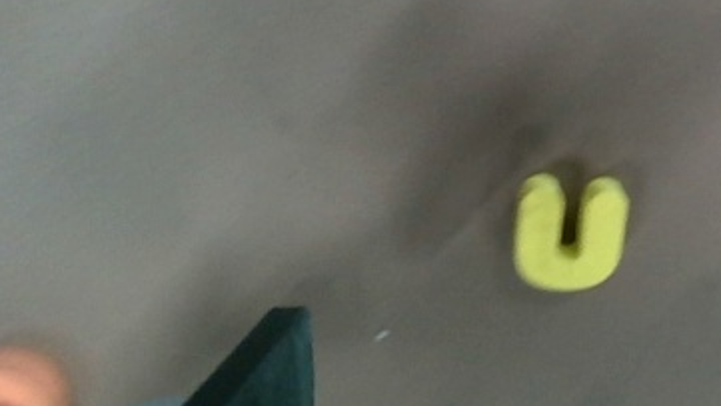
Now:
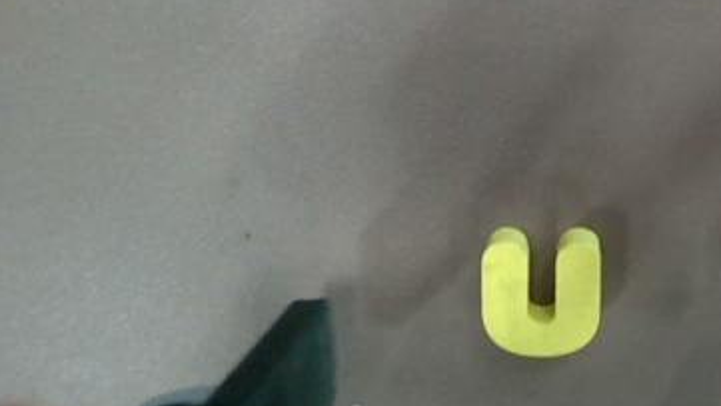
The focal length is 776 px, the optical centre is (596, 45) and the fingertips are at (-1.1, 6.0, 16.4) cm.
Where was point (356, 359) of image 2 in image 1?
[384, 290]
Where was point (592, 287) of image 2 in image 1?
[615, 231]
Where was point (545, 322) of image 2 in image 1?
[571, 259]
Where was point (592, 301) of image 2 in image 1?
[615, 242]
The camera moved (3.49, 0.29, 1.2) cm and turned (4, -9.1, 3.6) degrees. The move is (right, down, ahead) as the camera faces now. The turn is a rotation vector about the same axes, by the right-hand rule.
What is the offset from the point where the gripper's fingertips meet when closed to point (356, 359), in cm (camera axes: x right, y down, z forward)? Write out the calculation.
Same point in image 1: (384, 290)
Lens distortion: small
With the camera's turn undone = (384, 290) rotated by (-4, 9.1, -3.6) degrees = (526, 352)
Parallax in x = 526 - 356 = 170 px
Pixels from centre = 526 - 596 = -70 px
Depth = (focal length * move right - pixels from centre * move ahead) / parallax = (776 * 3.49 - (-70) * 1.2) / 170 = (2708.24 - (-84)) / 170 = 2792.24 / 170 = 16.4 cm
Right of the camera = (x - centre x) * depth / focal length = (356 - 596) * 16.4 / 776 = -5.1 cm
Down from the camera = (y - centre y) * depth / focal length = (359 - 45) * 16.4 / 776 = 6.6 cm
Offset = (right, down, depth) - fingertips = (-5.1, 6.6, 16.4) - (-1.1, 6.0, 16.4) = (-4.0, 0.6, 0.0) cm
Between the fingers? maybe
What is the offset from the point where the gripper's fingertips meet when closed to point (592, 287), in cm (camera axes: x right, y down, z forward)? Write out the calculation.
Same point in image 1: (615, 231)
Lens distortion: small
With the camera's turn undone = (615, 231) rotated by (-4, 9.1, -3.6) degrees = (755, 288)
Parallax in x = 755 - 592 = 163 px
Pixels from centre = 755 - 596 = 159 px
Depth = (focal length * move right - pixels from centre * move ahead) / parallax = (776 * 3.49 - 159 * 1.2) / 163 = (2708.24 - 190.8) / 163 = 2517.44 / 163 = 15.4 cm
Right of the camera = (x - centre x) * depth / focal length = (592 - 596) * 15.4 / 776 = -0.1 cm
Down from the camera = (y - centre y) * depth / focal length = (287 - 45) * 15.4 / 776 = 4.8 cm
Offset = (right, down, depth) - fingertips = (-0.1, 4.8, 15.4) - (-1.1, 6.0, 16.4) = (1.0, -1.2, -1.0) cm
Between the fingers? maybe
